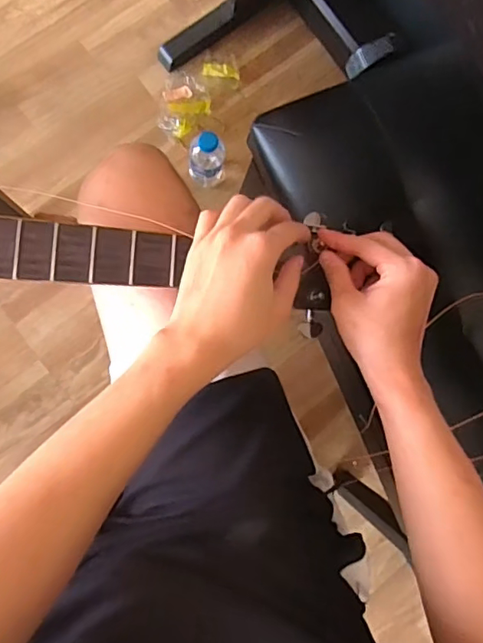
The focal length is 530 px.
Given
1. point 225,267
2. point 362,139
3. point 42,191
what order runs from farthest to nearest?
point 42,191
point 362,139
point 225,267

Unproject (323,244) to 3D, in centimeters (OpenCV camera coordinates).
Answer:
(6.9, -6.5, 44.8)

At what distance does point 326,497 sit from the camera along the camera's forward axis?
1.645ft

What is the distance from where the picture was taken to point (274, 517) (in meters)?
0.447

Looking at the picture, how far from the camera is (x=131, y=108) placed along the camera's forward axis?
0.979 m

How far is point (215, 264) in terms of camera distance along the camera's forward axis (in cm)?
37.9

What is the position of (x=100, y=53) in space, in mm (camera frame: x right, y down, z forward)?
(-265, -502, 975)

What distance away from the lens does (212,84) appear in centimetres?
97.3

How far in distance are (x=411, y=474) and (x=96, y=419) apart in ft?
0.723

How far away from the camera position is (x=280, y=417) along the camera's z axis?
0.484 m

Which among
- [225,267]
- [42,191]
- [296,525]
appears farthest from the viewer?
[42,191]

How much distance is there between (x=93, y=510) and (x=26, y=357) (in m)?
0.680

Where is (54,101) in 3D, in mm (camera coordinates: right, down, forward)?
(-348, -411, 974)

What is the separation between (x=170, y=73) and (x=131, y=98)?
0.281ft

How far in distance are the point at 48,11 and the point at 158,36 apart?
0.211 m

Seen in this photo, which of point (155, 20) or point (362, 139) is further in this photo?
point (155, 20)

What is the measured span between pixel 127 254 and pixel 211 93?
662 mm

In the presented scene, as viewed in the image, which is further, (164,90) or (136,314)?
(164,90)

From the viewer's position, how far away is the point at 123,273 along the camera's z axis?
42.0cm

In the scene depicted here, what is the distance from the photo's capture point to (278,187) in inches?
20.51

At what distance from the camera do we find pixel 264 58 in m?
1.001

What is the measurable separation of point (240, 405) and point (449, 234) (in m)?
0.273

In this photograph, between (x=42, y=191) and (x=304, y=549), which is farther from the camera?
(x=42, y=191)
